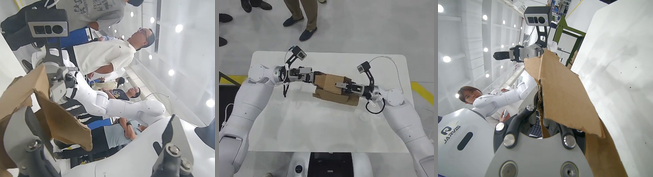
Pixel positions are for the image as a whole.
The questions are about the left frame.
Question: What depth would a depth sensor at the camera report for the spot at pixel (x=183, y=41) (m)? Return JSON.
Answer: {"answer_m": 3.29}

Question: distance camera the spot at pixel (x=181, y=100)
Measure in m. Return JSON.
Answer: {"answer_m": 3.88}

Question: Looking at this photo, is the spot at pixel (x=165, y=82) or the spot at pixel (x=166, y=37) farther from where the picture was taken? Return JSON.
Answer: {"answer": "spot at pixel (x=165, y=82)"}

